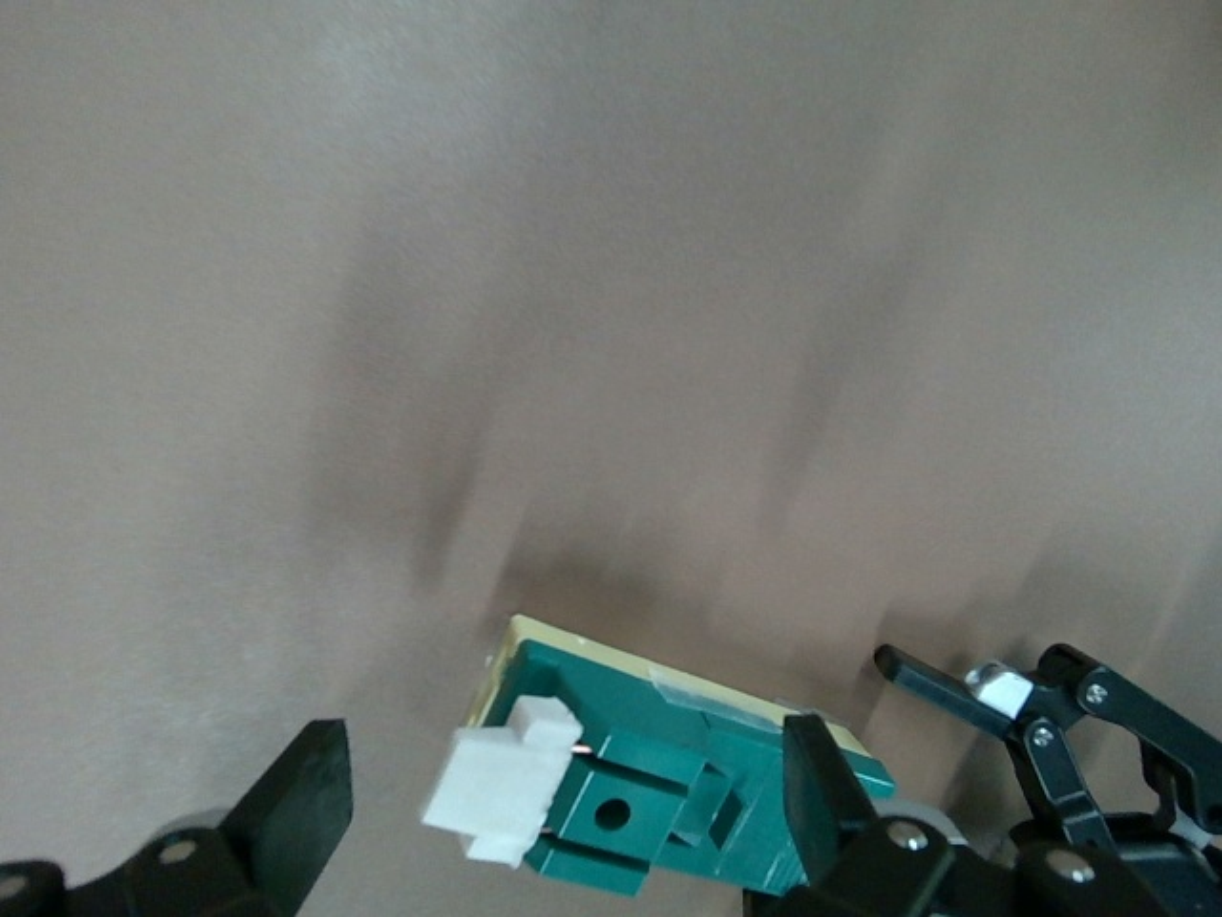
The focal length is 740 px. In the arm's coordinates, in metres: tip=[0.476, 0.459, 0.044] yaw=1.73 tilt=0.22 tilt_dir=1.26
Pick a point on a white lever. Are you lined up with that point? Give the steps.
White lever: pixel (501, 780)
Going straight down, the gripper lands at: (566, 730)
Offset right in the image ≈ -0.016 m
Offset up in the image ≈ -0.009 m
Image right, in the arm's axes = (cos(yaw), sin(yaw)) = (cos(1.73), sin(1.73)) = (-0.159, 0.987)
Image up, in the arm's axes = (-sin(yaw), cos(yaw)) = (-0.987, -0.159)
Move = offset right × image right + offset up × image up = -0.016 × (-0.159, 0.987) + (-0.009) × (-0.987, -0.159) = (0.011, -0.014) m
New position = tip + move = (0.476, 0.459) + (0.011, -0.014) = (0.487, 0.445) m
Distance to move = √(0.011² + (-0.014)²) = 0.018 m
Lined up (within 0.02 m)? 0.018 < 0.02, so yes
